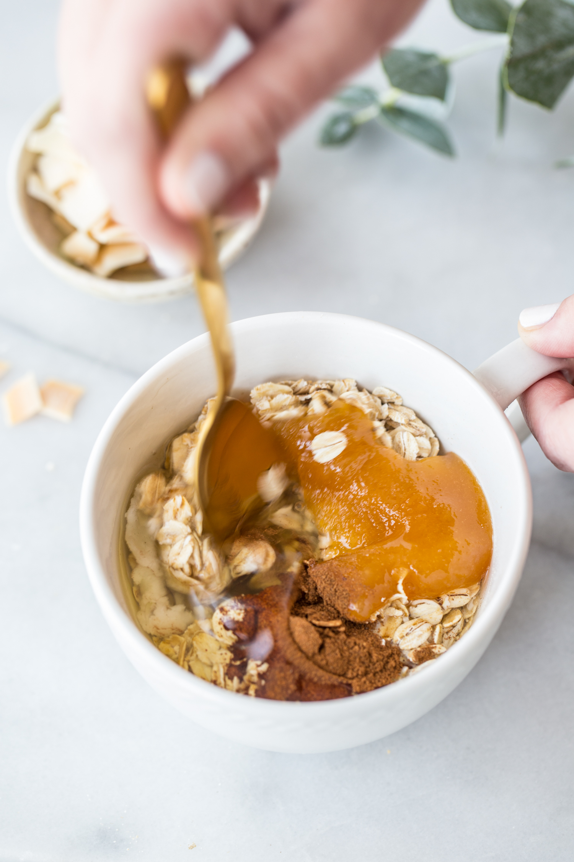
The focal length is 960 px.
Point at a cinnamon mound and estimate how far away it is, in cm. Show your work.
Location: (308, 645)
Opposite edges: (229, 624), (396, 677)
Size in pixels = √((396 - 229)² + (677 - 624)²) = 175 px
True size ≈ 4.0 cm
Depth = focal length × true size / size in pixels = 960 × 4.0 / 175 = 21.9 cm
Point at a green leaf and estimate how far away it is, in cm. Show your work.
Location: (417, 128)
Opposite edges: (380, 109), (454, 148)
Size in pixels = √((454 - 380)² + (148 - 109)²) = 84 px
True size ≈ 2.9 cm
Depth = focal length × true size / size in pixels = 960 × 2.9 / 84 = 33.1 cm
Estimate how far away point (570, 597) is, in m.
0.272
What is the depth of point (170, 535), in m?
0.243
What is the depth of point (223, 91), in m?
0.175
